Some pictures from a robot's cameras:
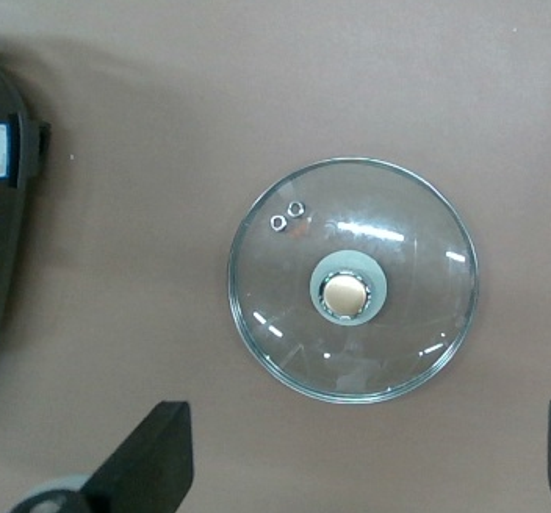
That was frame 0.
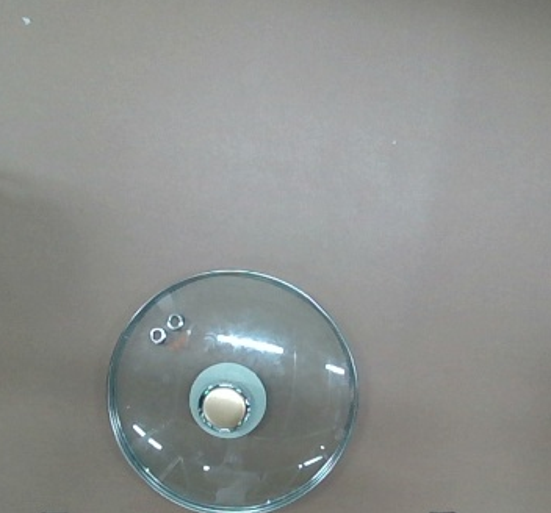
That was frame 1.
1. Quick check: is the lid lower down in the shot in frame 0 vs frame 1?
no
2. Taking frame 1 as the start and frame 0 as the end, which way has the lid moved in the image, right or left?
right
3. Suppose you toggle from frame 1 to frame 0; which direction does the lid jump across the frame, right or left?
right
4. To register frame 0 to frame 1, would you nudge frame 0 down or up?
down
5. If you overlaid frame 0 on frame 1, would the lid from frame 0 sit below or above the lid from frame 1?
above
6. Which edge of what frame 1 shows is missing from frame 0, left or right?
right
